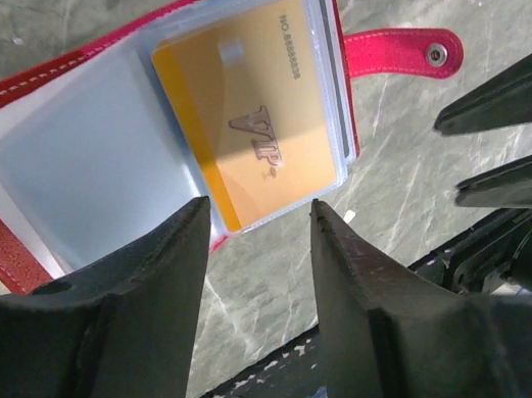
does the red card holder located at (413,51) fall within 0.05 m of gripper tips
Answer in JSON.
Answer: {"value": false}
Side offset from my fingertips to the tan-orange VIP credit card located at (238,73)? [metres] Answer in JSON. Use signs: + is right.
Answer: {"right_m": -0.008}
